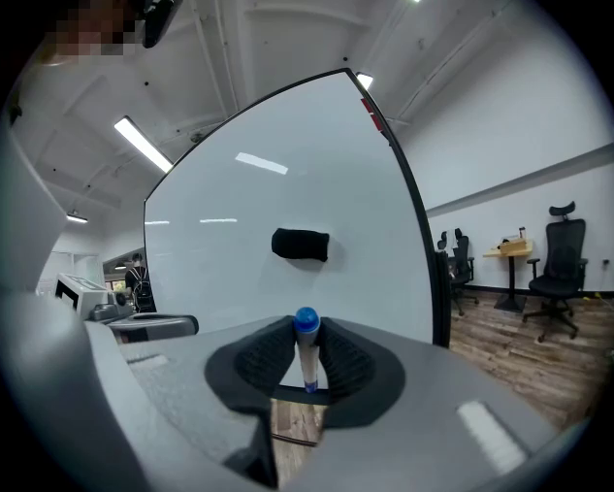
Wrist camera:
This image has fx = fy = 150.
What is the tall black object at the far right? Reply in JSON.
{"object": "office chair"}
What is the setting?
It is an indoor office or workshop-like room with white walls and a wood-look floor.
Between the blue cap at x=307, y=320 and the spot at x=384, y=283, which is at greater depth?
spot at x=384, y=283
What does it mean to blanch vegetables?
Boil briefly, then cool in ice water
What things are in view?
A whiteboard with a black object on it, a marker held in a gripper, office chairs, a small wooden-topped table and ceiling lights are in view.
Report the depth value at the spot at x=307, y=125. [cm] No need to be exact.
32
